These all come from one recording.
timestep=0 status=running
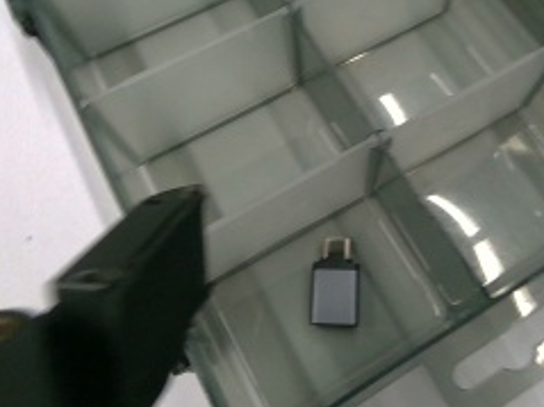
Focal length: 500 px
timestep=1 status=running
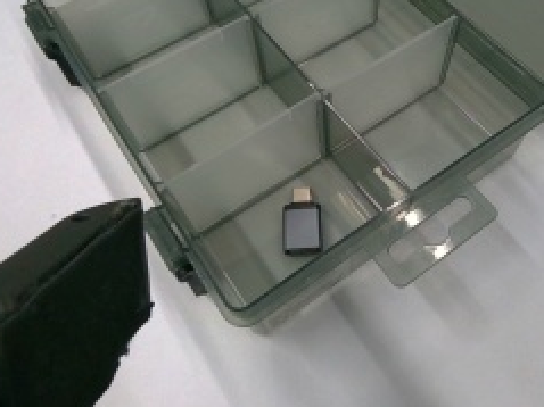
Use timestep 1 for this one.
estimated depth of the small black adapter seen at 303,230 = 184 mm
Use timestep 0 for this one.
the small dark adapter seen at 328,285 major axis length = 27 mm
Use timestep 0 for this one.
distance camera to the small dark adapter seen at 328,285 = 147 mm
